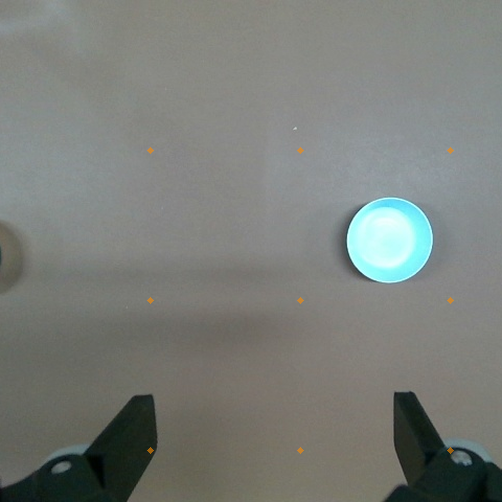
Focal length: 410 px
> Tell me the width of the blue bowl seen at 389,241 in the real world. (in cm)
12.5 cm wide.
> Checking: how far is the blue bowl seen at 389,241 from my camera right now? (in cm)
It's about 60.9 cm away.
